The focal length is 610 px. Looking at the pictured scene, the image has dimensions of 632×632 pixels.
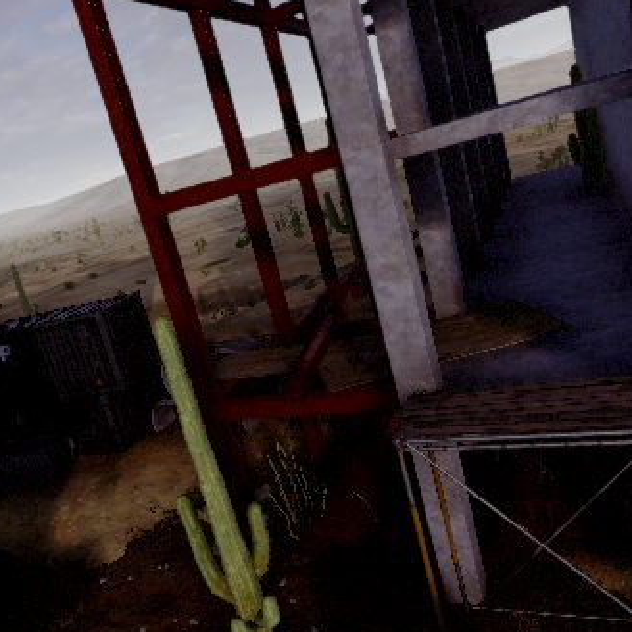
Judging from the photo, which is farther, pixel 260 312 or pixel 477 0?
pixel 260 312

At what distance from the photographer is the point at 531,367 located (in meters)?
10.3

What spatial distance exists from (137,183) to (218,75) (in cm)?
442

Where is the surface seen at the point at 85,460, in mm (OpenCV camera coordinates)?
(-7673, 4753, 19485)

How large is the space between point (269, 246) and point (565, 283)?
6.61 m

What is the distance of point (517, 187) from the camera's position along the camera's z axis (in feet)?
103

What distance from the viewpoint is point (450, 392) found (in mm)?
9426

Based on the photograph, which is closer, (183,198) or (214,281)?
(183,198)

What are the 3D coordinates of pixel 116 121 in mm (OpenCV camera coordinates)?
(-3471, -3347, 10222)

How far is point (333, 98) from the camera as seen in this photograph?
8.91 m

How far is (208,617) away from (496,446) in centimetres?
719

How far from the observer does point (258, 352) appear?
14001 mm

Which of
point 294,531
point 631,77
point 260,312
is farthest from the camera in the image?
point 260,312

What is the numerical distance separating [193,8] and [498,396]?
1028 cm

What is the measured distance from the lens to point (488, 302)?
14.2 m

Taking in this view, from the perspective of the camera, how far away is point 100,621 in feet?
40.4

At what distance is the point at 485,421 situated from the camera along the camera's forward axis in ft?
27.3

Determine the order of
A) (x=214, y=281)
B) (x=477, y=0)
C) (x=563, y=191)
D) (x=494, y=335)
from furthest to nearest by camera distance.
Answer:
(x=214, y=281) → (x=563, y=191) → (x=477, y=0) → (x=494, y=335)

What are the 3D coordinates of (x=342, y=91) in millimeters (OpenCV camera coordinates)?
(328, -3189, 8834)

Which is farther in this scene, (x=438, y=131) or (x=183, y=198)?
(x=183, y=198)

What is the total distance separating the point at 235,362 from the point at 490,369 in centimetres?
563

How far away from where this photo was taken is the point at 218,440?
11696 mm

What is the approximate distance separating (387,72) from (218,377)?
7.04 meters
